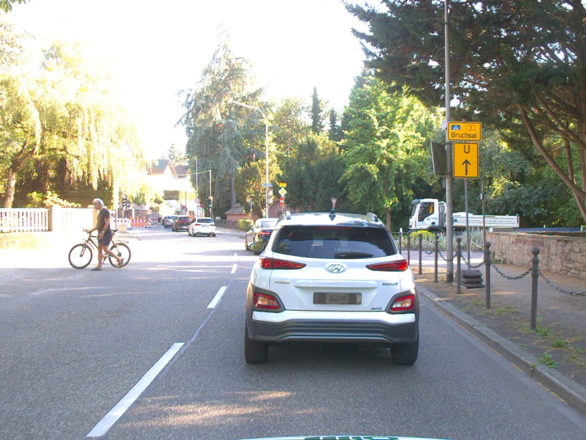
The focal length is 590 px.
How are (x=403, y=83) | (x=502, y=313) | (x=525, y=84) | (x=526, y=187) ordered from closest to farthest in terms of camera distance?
(x=502, y=313)
(x=525, y=84)
(x=403, y=83)
(x=526, y=187)

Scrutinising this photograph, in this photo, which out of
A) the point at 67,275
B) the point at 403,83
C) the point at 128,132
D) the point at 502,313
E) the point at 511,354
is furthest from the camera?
the point at 128,132

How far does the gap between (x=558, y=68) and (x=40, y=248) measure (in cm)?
1885

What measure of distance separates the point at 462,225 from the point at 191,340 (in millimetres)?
29787

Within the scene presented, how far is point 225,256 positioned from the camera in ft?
73.1

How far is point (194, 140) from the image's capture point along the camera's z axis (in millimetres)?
78060

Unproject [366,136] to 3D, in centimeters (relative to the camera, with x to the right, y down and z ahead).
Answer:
(638, -692, 5130)

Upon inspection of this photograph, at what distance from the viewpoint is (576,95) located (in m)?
14.9

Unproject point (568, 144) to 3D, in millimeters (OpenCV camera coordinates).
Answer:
(7677, -2008, 16135)

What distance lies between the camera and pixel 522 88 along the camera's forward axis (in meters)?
12.8

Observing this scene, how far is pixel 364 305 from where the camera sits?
17.8 feet

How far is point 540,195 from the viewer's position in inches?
1672

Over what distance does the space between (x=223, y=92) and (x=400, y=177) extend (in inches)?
1333

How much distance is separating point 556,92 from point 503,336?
9072mm

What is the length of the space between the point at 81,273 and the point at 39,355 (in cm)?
889

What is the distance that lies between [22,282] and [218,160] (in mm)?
64191

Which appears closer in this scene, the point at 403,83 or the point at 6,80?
the point at 403,83

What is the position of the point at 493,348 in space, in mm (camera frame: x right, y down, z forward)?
(2379, 1460, 6937)

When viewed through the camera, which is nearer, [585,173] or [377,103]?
[585,173]

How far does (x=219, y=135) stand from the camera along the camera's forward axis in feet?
257

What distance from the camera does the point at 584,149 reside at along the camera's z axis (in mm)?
15000

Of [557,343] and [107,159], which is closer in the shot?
[557,343]

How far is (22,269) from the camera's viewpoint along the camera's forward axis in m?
15.8
